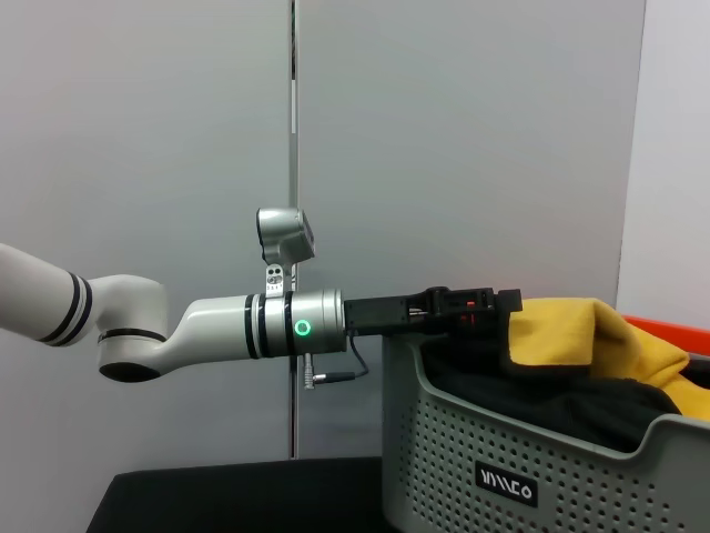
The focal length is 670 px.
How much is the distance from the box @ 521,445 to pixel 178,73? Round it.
0.48 m.

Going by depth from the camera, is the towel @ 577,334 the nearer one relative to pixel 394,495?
Yes.

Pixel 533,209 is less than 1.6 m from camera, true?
Yes.

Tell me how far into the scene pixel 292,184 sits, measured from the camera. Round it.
0.72 m.

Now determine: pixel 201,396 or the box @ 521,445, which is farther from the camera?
Pixel 201,396.

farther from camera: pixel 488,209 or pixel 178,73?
Pixel 488,209.

